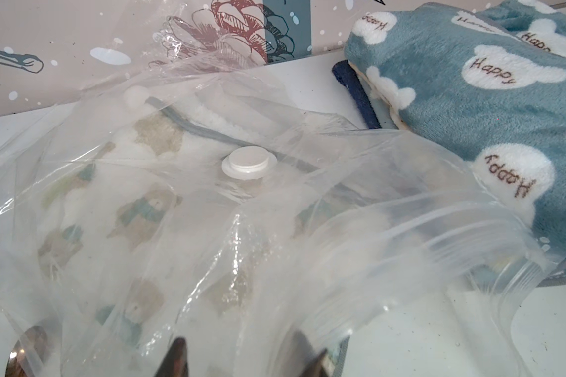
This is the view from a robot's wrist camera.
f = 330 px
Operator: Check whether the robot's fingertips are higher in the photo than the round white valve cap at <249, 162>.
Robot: No.
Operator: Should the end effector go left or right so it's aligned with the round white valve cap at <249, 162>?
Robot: Hmm, right.
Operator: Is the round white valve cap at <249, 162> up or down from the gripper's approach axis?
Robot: It's down.
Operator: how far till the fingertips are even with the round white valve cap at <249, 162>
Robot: 11.5 in in the pointing direction.
